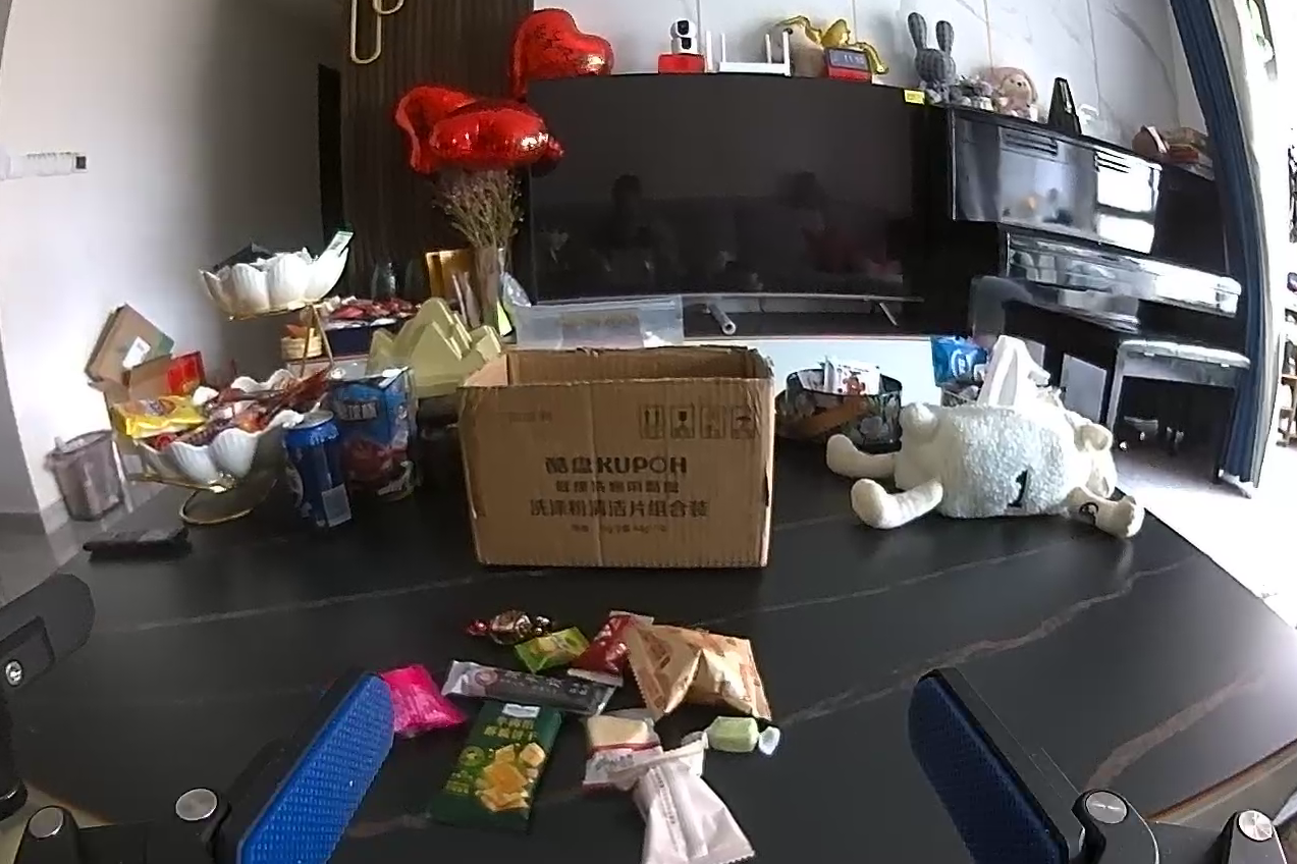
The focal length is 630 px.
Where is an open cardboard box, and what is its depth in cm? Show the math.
Location: (616, 470)
Endpoints: (463, 461), (776, 456)
Apparent span = √((776 - 463)² + (461 - 456)²) = 313 px
True span ≈ 23.6 cm
Distance from the camera = focal length × true span / apparent span = 630 × 23.6 / 313 = 47.5 cm
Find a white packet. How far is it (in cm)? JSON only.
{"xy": [683, 815], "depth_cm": 26.1}
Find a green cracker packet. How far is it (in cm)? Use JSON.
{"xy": [498, 765], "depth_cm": 30.0}
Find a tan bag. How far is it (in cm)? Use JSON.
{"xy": [702, 668], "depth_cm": 34.1}
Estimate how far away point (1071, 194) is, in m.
1.596
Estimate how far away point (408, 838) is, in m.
0.262
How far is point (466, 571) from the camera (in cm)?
50.8
